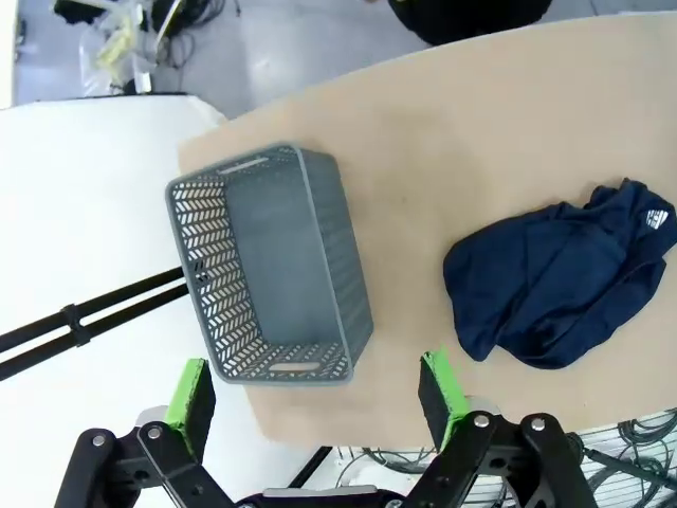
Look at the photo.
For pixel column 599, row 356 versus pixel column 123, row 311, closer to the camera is pixel column 599, row 356.
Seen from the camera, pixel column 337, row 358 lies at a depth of 53.0 cm.
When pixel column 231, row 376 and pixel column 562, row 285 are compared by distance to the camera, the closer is pixel column 562, row 285.
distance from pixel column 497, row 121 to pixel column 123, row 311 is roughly 64.2 cm
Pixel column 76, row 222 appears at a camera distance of 84.9 cm.
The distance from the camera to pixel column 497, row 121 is 44.1 cm.
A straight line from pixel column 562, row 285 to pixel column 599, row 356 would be 16.0 cm long.
